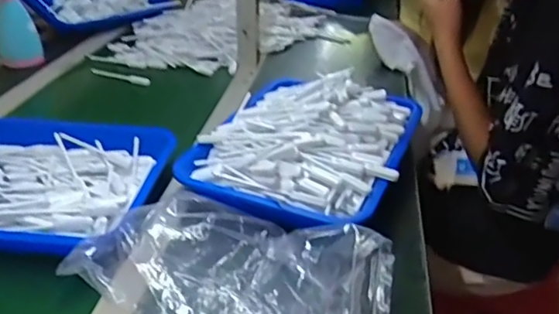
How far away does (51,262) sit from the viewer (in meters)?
0.589

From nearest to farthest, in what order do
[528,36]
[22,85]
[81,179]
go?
[81,179]
[528,36]
[22,85]

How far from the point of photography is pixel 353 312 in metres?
0.464

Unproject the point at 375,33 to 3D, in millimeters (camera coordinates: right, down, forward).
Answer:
(199, -255, 1095)

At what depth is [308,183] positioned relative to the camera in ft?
2.130

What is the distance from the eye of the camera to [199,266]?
564 mm

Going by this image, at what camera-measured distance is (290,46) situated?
3.799ft

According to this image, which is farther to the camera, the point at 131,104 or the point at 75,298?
the point at 131,104

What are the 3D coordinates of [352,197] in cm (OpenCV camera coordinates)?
(8.8, 4.9, 64.1)

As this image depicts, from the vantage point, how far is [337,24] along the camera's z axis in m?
1.348

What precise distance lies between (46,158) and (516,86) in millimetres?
693

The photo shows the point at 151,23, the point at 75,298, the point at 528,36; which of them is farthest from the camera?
the point at 151,23

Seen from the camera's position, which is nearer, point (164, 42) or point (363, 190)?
point (363, 190)

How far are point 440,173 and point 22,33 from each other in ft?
2.825

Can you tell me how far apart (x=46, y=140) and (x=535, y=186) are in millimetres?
737

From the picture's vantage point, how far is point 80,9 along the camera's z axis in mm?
1239

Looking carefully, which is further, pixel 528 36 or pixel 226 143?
pixel 528 36

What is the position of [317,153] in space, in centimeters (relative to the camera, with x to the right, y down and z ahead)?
(4.9, -0.5, 69.0)

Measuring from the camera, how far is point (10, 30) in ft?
3.422

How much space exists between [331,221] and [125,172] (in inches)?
12.15

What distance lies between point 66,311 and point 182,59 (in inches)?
26.02

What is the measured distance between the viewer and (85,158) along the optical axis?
743mm

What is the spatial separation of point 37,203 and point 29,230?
0.170 feet
